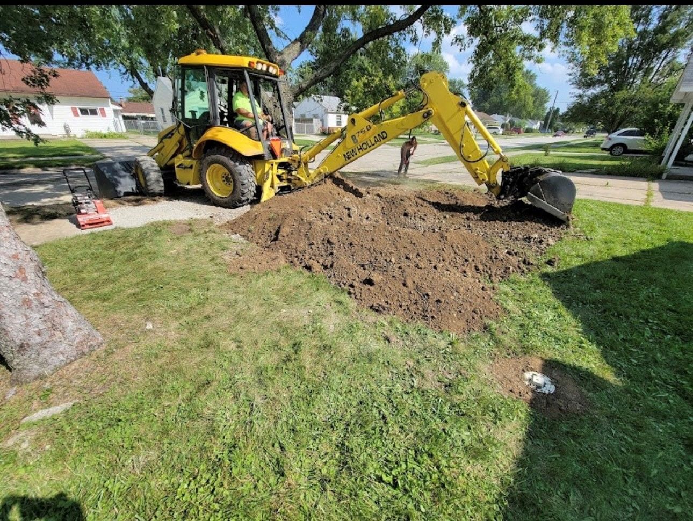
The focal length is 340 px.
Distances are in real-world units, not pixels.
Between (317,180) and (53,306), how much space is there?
509 cm

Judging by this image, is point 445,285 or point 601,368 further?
point 445,285

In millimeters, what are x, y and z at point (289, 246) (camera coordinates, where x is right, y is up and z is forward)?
(-824, 205, 4891)

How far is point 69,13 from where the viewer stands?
209 inches

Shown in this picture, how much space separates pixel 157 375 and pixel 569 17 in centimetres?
1159

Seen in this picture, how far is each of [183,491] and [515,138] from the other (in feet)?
185

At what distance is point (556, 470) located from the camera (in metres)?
2.19

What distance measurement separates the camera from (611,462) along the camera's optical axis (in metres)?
2.24

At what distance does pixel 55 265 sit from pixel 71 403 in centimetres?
265

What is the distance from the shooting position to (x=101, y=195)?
744cm

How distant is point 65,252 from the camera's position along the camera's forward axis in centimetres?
465

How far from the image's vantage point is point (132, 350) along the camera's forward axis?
294cm

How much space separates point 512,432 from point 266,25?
11.6 m

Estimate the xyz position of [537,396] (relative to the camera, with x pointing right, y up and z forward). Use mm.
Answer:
(1523, -1082, 2707)

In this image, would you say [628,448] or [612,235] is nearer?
[628,448]

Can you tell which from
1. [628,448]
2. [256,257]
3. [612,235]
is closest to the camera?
[628,448]

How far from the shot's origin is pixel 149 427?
234cm

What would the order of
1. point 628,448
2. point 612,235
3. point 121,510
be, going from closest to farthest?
point 121,510 → point 628,448 → point 612,235

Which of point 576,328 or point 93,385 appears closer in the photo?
point 93,385

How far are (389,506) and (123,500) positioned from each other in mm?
1557

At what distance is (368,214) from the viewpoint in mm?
6039

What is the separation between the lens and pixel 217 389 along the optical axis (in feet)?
8.68

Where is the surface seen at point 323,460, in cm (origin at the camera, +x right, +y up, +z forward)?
(-15, -131, 222)
